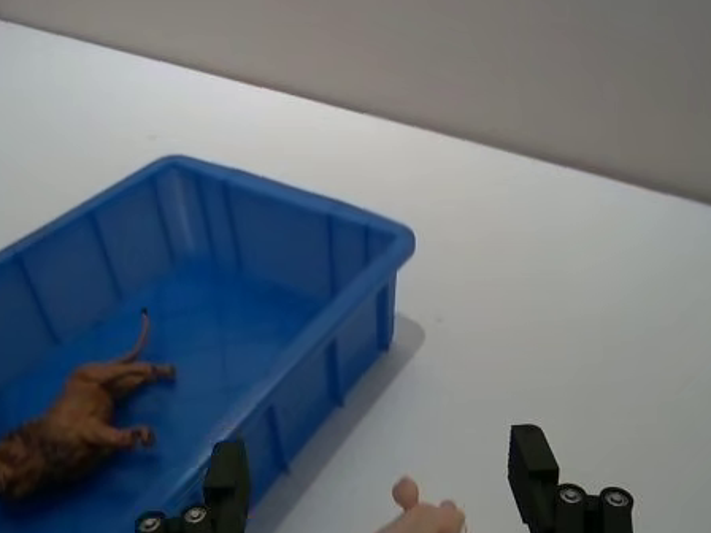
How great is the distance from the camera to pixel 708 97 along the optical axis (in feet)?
1.450

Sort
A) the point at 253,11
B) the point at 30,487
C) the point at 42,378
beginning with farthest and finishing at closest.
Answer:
the point at 253,11 → the point at 42,378 → the point at 30,487

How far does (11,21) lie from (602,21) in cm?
74.8

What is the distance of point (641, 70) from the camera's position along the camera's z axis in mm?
457

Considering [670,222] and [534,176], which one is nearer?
[670,222]

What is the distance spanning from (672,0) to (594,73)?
0.231 ft

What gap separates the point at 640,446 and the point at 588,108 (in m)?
0.289

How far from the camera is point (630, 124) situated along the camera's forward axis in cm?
48.1

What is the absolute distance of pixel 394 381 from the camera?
0.339m

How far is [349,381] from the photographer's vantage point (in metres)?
0.330

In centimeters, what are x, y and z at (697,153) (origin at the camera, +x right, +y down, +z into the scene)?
(25.6, -8.5, 46.7)

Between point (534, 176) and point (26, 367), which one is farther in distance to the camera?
point (534, 176)

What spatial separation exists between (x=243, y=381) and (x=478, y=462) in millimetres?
131

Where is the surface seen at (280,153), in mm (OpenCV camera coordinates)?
(-65, -98, 549)

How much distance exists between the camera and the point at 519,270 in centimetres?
41.5

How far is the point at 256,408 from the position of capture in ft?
0.787

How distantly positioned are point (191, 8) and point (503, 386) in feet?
1.720

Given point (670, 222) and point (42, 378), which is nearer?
point (42, 378)

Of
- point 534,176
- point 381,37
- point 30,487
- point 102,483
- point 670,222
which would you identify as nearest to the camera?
point 30,487

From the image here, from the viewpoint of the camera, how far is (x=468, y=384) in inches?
13.29

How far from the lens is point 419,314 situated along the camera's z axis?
1.256 feet

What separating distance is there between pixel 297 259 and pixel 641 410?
20.8 centimetres

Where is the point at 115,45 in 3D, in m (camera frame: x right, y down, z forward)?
(-0.284, -0.261, 0.747)
